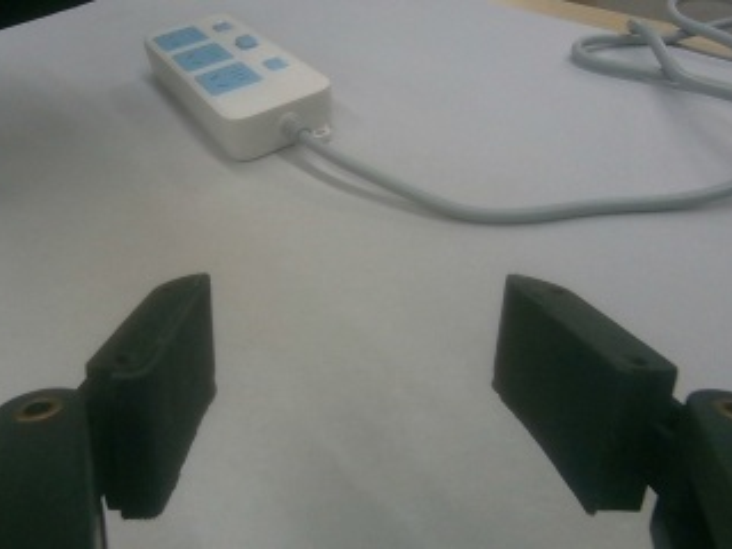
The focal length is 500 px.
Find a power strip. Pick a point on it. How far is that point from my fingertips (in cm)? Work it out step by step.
Where the fingertips would meet: at (351, 303), depth ≈ 11.2 cm
Power strip: at (234, 76), depth ≈ 29.4 cm
Ahead = object depth - fingertip depth = 29.4 - 11.2 = 18.2 cm
Right of the fingertips ≈ -5.5 cm
Down from the fingertips ≈ -12.4 cm
Straight-line distance = sqrt(ahead^2 + right^2 + down^2) = sqrt(18.2^2 + (-5.5)^2 + (-12.4)^2) = 22.7 cm
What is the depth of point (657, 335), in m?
0.193
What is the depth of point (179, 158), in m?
0.294
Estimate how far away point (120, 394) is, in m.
0.067
